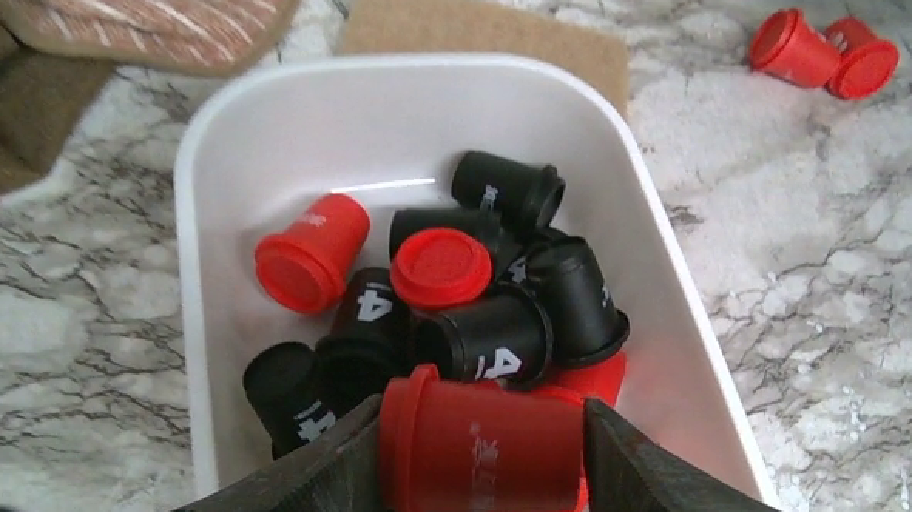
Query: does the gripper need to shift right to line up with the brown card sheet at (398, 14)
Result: No
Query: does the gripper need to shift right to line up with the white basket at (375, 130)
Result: No
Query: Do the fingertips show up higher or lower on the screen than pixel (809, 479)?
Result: Higher
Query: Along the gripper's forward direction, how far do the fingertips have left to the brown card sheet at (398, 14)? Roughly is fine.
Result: Around 24 cm
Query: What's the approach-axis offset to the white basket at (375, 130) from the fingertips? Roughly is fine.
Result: Around 14 cm
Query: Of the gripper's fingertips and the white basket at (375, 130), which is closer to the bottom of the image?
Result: The gripper's fingertips
